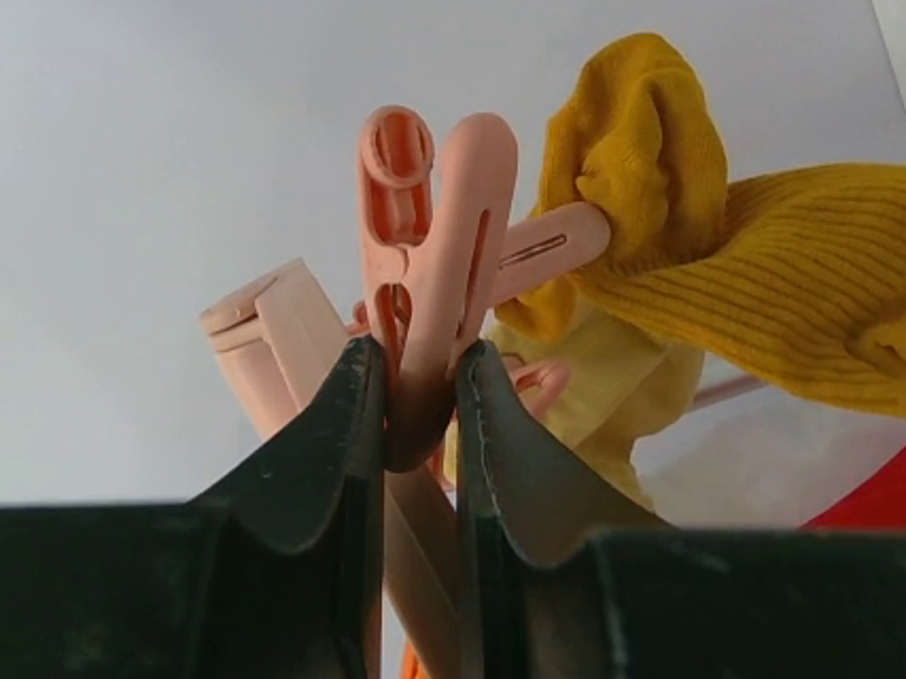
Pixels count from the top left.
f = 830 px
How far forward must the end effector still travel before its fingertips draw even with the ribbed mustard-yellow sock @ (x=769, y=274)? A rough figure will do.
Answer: Approximately 4 centimeters.
